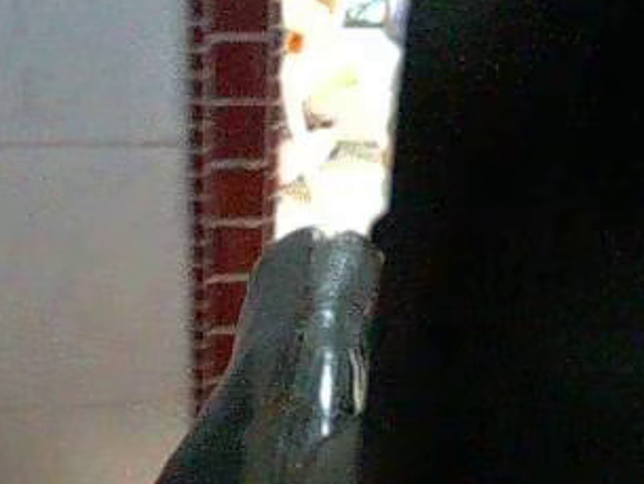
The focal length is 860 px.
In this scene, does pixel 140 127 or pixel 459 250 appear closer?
pixel 459 250

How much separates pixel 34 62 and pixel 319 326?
0.594 m

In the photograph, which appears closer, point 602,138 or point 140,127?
point 602,138

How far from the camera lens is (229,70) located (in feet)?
2.095

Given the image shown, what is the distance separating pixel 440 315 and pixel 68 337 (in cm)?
69.6

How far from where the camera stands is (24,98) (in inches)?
24.70

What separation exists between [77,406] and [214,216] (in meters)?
0.216

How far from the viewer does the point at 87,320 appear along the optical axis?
0.712 m

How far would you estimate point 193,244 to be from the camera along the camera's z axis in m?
0.695

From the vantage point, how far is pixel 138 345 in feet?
2.390

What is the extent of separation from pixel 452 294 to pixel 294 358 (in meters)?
0.020

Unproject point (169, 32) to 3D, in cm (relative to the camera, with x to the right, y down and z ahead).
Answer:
(-11.0, -15.1, 62.4)

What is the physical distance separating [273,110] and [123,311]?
0.210m

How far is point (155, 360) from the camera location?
0.737 metres

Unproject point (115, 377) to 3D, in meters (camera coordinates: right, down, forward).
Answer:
(-0.178, 0.116, 0.738)

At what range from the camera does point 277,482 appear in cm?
6.2

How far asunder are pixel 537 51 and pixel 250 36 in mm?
597

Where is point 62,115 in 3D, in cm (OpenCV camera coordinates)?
(-19.2, -9.4, 63.7)

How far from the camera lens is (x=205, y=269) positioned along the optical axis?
70.2 centimetres

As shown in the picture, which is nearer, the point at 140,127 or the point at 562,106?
the point at 562,106

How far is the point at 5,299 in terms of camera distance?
69.1 centimetres
